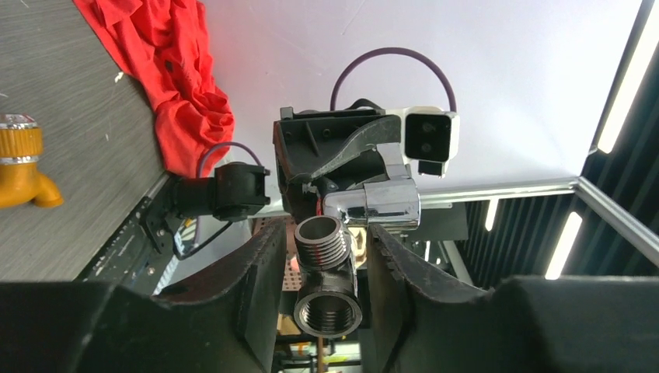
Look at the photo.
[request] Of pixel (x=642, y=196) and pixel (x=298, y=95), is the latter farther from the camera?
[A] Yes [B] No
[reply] [B]
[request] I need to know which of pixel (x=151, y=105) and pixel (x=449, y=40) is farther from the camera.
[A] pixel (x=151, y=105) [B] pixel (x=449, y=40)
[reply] [B]
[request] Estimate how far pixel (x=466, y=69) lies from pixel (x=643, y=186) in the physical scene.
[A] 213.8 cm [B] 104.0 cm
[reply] [A]
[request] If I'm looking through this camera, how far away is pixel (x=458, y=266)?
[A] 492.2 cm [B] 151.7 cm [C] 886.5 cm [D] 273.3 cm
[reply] [A]
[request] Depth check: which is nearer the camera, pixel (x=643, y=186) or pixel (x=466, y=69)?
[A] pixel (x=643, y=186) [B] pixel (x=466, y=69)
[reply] [B]
